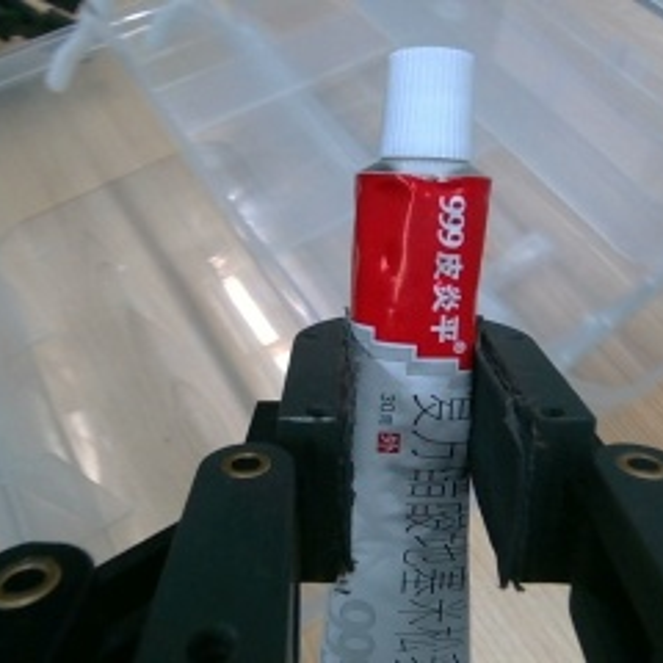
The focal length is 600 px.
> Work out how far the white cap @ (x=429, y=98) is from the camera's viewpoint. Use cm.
9.4 cm.
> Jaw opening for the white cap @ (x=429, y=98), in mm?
14 mm.
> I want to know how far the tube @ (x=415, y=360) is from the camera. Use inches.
3.7 in.
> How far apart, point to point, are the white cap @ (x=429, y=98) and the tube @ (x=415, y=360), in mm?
41 mm.
